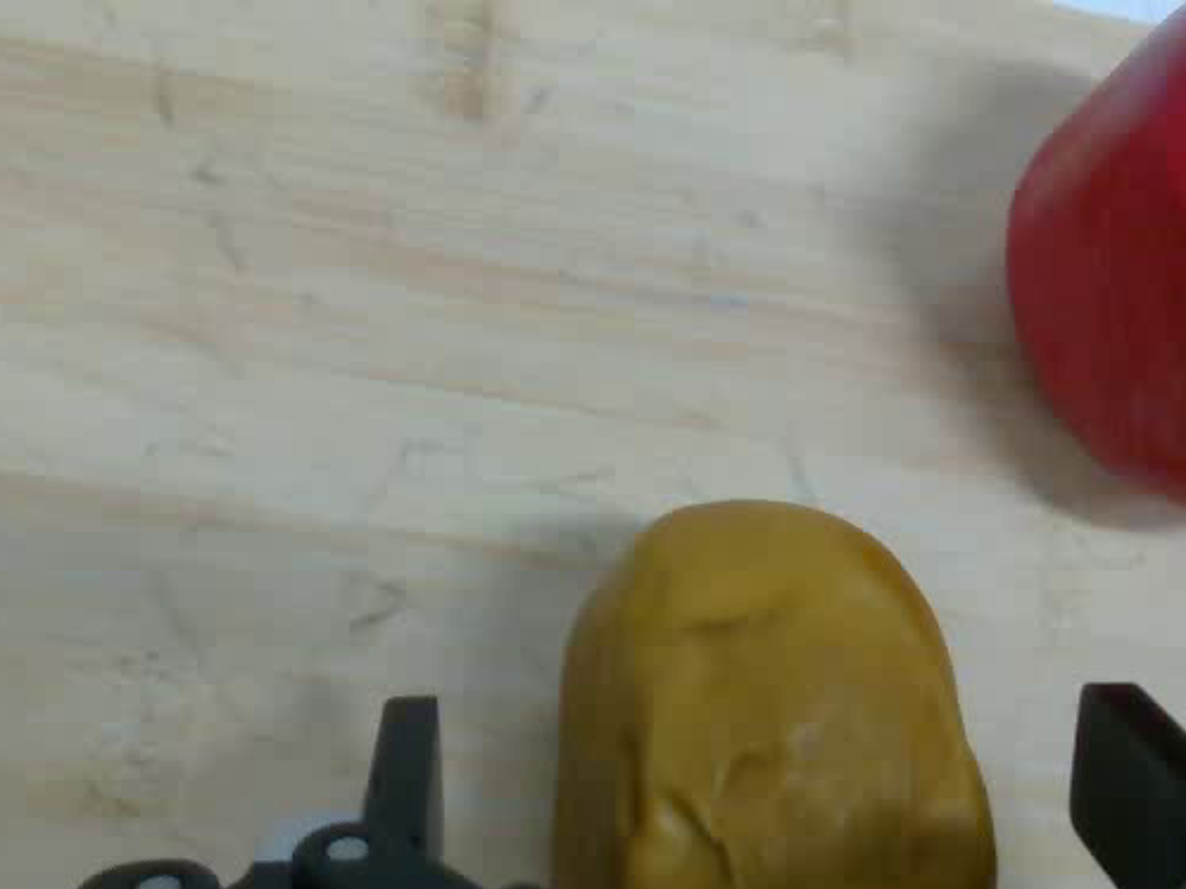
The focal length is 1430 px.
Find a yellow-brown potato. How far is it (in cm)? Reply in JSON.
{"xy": [780, 728], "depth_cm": 16.7}
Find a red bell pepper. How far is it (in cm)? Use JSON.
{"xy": [1165, 286], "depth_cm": 20.6}
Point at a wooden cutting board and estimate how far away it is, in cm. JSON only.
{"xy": [115, 357], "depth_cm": 22.1}
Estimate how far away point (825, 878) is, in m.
0.16
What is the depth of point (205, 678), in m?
0.21
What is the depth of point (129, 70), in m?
0.23
